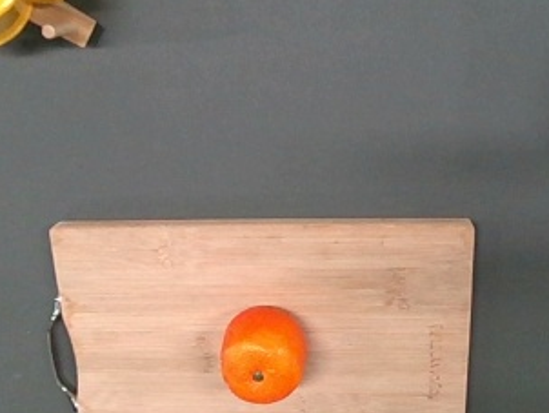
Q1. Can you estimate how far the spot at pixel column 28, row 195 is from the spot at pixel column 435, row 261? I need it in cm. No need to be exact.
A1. 32

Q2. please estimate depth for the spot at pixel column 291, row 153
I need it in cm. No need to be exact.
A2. 54

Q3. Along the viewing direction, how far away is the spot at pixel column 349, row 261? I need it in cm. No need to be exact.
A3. 54

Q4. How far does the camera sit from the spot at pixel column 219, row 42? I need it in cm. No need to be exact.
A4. 52

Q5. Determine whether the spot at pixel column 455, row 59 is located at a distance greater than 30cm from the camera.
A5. yes

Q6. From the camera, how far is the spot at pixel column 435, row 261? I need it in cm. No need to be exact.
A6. 54

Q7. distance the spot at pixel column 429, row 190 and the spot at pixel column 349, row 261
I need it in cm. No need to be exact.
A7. 8

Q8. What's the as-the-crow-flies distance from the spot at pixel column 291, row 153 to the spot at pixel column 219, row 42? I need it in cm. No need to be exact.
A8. 10

